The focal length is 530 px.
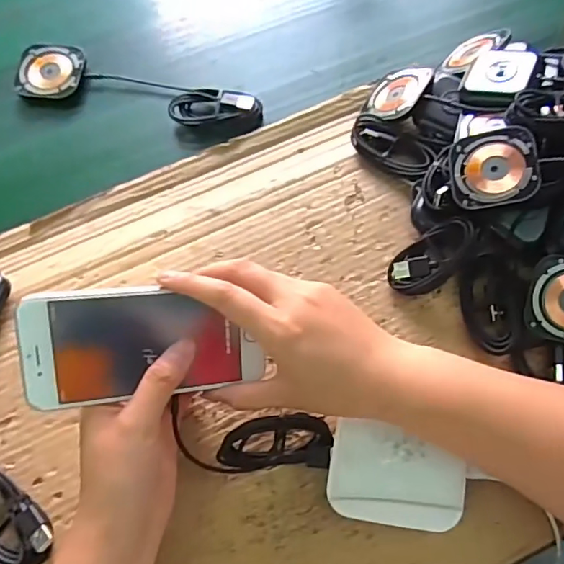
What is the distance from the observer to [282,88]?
516 mm

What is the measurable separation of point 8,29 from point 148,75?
6.64 inches

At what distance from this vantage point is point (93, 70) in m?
0.537

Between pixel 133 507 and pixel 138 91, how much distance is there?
14.78 inches

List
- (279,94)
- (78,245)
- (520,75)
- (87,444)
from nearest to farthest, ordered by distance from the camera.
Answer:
1. (87,444)
2. (520,75)
3. (78,245)
4. (279,94)

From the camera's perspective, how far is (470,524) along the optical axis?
0.340 m

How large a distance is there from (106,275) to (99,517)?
0.199m

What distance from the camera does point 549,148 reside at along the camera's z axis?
381 mm

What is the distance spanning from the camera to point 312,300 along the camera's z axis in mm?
317

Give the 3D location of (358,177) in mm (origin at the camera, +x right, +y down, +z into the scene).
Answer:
(66, -88, 452)

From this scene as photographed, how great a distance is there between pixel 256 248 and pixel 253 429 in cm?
14.9

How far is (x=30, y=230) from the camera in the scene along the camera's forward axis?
466 millimetres

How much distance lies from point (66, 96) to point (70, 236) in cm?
14.9

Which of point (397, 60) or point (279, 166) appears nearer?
point (279, 166)

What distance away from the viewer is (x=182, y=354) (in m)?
0.318

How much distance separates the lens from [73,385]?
1.028ft

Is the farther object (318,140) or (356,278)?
(318,140)

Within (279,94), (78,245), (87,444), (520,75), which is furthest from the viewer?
(279,94)

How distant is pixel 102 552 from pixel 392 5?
0.560 m

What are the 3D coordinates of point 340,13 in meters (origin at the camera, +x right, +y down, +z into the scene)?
(0.063, -0.280, 0.570)

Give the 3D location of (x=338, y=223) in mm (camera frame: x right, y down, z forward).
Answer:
(47, -47, 435)

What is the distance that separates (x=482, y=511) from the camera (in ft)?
1.126
